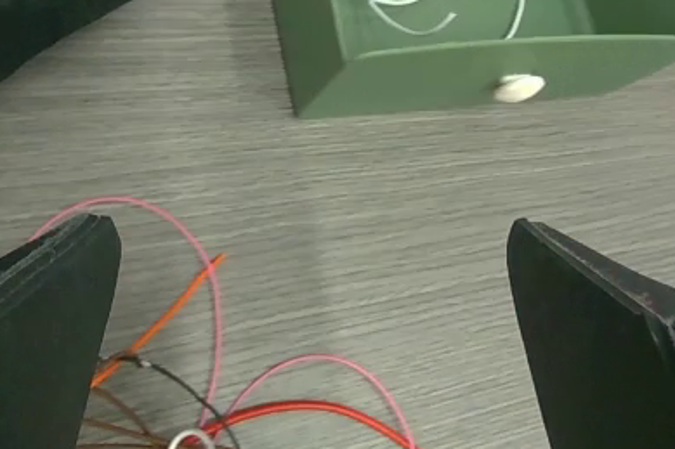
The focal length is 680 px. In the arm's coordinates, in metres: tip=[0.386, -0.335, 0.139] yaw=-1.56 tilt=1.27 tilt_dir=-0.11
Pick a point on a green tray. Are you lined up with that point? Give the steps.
Green tray: at (609, 18)
Where the gripper would land if lowered vertically: (199, 313)
Offset right in the picture ≈ 0.201 m
Offset up in the picture ≈ 0.158 m
Picture right, in the arm's axes = (cos(yaw), sin(yaw)) = (cos(-1.56), sin(-1.56)) = (0.011, -1.000)
Picture up, in the arm's axes = (-sin(yaw), cos(yaw)) = (1.000, 0.011)
Move = offset right × picture right + offset up × picture up = 0.201 × (0.011, -1.000) + 0.158 × (1.000, 0.011) = (0.160, -0.199) m
Target = tip + move = (0.386, -0.335) + (0.160, -0.199) = (0.546, -0.534) m
Distance to move = √(0.160² + (-0.199)²) = 0.255 m
Lined up (within 0.02 m)? 0.255 ≥ 0.02, so no
